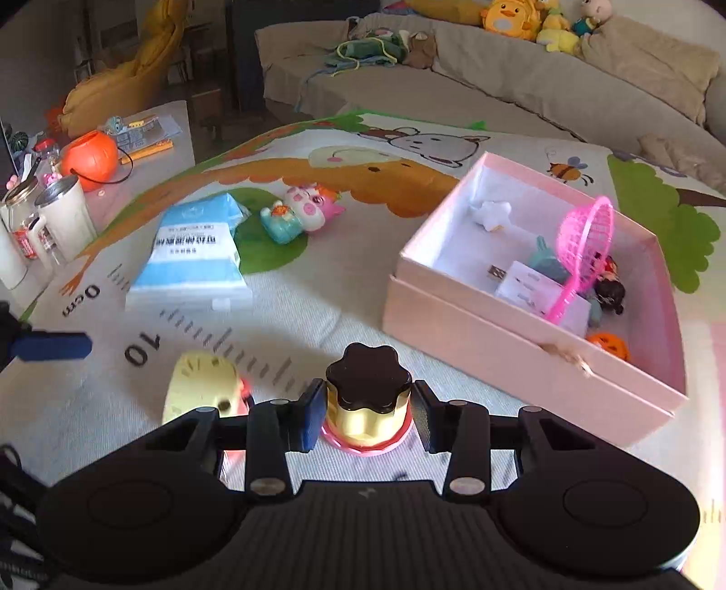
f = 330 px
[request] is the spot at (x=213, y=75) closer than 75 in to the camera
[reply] no
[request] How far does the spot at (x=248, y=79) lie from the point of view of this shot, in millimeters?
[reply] approximately 1652 mm
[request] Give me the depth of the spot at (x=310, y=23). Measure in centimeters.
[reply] approximately 145.7 cm
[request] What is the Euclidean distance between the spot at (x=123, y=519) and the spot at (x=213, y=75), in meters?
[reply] approximately 3.907 m
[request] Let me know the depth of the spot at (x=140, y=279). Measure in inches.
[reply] approximately 8.0 in
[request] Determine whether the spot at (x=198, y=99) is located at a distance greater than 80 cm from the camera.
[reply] yes
